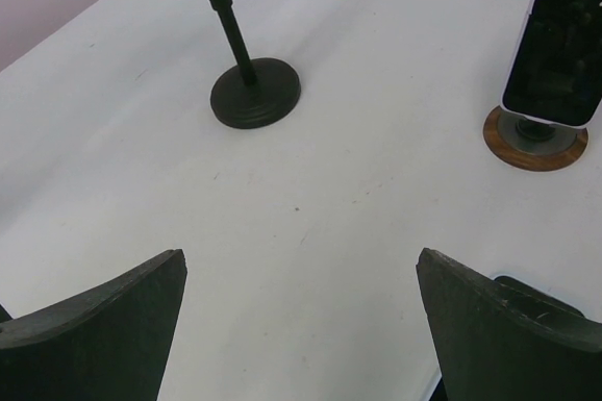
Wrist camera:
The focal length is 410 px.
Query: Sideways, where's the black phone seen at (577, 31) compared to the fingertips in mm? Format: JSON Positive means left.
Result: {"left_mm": -202}
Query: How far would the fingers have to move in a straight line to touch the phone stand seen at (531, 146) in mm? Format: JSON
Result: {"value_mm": 330}
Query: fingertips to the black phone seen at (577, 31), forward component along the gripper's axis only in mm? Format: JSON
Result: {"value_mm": 208}
